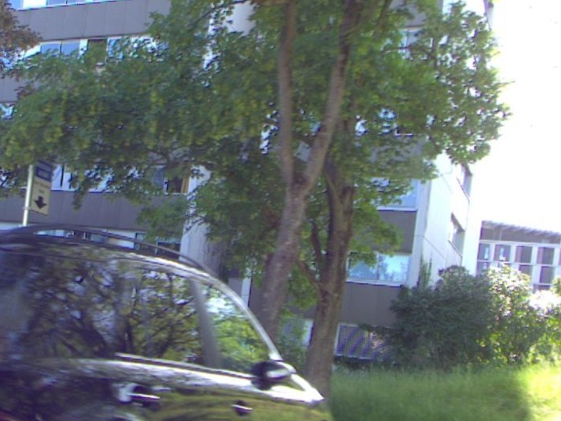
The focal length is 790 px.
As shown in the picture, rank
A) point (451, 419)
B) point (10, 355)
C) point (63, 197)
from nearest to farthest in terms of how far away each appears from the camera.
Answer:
point (10, 355) → point (451, 419) → point (63, 197)

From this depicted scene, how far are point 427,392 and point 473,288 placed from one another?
16941mm

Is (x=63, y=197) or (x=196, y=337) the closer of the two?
(x=196, y=337)

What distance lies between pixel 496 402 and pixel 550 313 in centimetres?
1832

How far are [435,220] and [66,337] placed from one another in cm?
3305

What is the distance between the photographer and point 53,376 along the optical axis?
105 inches

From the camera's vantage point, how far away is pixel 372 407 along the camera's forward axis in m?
12.9

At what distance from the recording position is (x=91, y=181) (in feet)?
36.3

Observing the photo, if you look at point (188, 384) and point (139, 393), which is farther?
point (188, 384)

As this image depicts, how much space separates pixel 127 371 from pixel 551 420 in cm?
1212

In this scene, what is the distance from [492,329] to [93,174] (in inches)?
960

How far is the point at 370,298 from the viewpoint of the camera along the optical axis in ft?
108

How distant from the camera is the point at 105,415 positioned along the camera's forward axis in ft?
9.67

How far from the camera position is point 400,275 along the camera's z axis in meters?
33.3

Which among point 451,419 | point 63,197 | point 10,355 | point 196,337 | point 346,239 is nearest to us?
point 10,355

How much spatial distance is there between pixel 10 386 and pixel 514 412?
1309cm

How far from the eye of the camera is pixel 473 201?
47.0 m

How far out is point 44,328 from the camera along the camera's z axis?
109 inches

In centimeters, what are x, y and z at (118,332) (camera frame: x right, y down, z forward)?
(-67, 48, 318)

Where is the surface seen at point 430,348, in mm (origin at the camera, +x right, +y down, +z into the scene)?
(5426, 5035, 30861)

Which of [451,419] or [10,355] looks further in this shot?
[451,419]

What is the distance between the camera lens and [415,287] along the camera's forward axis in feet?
106

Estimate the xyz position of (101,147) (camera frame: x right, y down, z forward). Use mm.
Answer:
(-2604, -913, 11423)
